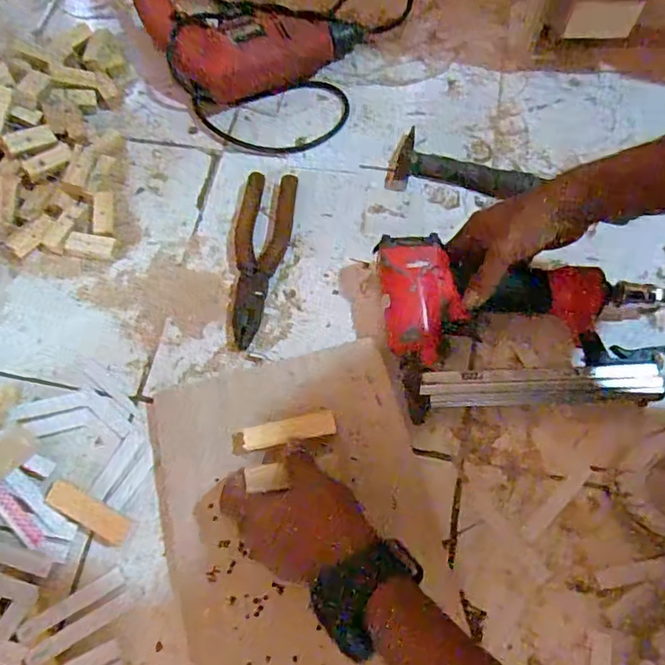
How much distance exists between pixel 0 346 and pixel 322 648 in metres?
0.409

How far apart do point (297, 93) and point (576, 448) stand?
0.490m

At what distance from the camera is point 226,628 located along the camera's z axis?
42.1 cm

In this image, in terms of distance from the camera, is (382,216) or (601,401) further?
(382,216)

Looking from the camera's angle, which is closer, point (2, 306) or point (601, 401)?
point (601, 401)

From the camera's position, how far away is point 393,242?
1.596ft

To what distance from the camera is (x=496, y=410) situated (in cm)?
47.8

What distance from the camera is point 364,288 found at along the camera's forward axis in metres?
0.542

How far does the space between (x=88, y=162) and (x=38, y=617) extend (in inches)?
17.42

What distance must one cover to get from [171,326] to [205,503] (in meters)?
0.178

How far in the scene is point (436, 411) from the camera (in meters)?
0.484

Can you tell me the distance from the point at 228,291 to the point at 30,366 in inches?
8.03

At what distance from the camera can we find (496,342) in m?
0.482

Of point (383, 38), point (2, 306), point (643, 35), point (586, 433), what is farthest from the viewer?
point (383, 38)

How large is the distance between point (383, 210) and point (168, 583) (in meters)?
0.411

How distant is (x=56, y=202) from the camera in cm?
57.1

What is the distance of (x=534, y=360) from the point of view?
1.568ft

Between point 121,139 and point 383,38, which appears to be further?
point 383,38

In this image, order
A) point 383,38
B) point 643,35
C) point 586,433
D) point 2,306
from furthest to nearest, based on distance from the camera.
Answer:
1. point 383,38
2. point 643,35
3. point 2,306
4. point 586,433

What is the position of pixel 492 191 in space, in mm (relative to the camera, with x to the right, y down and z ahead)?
(170, -150, 575)

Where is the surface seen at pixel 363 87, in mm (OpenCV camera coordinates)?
(37, -294, 646)

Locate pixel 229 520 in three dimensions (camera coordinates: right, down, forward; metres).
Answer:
(-0.084, 0.154, 0.441)

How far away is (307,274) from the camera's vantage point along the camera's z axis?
21.63 inches
